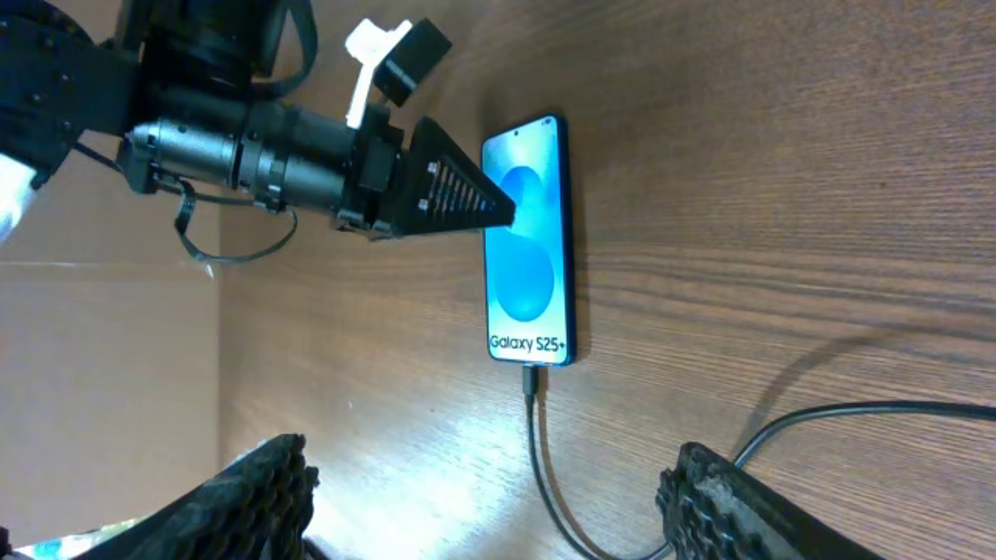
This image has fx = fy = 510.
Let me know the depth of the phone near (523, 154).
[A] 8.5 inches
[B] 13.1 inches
B
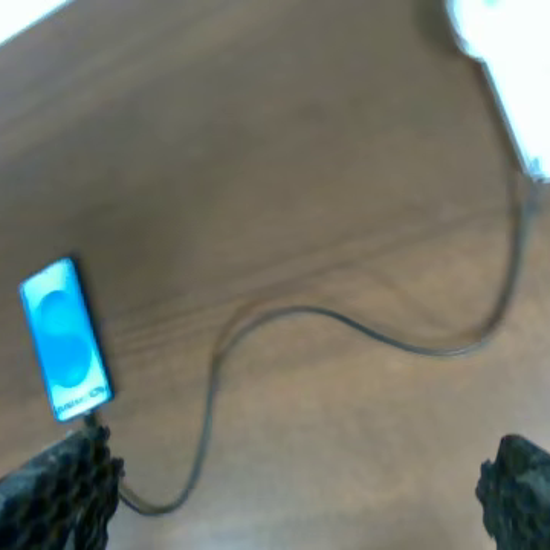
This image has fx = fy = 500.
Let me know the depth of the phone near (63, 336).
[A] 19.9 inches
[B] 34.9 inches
A
